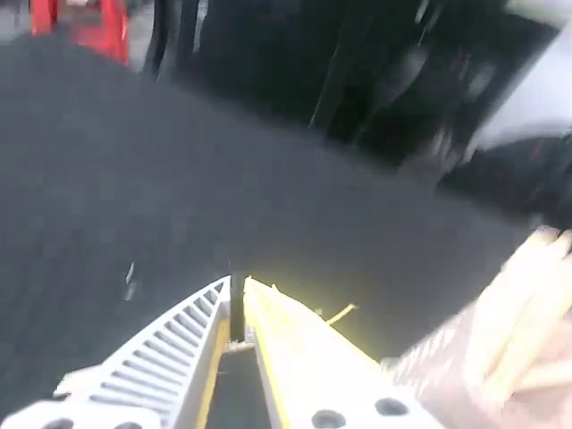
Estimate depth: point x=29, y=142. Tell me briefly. The depth is 38.9 cm.
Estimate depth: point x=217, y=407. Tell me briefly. The depth is 28.2 cm.
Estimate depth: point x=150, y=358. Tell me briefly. The depth is 8.6 cm.
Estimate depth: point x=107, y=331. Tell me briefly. The depth is 30.0 cm.
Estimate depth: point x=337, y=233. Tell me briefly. The depth is 38.0 cm.
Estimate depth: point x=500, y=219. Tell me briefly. The depth is 42.0 cm.
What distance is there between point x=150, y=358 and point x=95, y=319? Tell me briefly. My estimate is 24.7 cm.
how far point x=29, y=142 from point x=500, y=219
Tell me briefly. It's about 47.3 cm.
